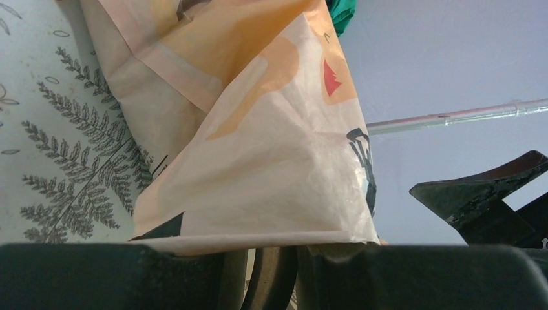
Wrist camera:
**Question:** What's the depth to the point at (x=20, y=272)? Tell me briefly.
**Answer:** Roughly 3.1 cm.

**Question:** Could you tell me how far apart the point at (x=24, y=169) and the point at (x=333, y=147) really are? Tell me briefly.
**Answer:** Approximately 11.7 cm.

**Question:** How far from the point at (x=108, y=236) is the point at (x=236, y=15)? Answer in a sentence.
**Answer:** That's roughly 13.1 cm.

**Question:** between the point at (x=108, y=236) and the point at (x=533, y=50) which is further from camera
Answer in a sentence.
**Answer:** The point at (x=533, y=50) is further away.

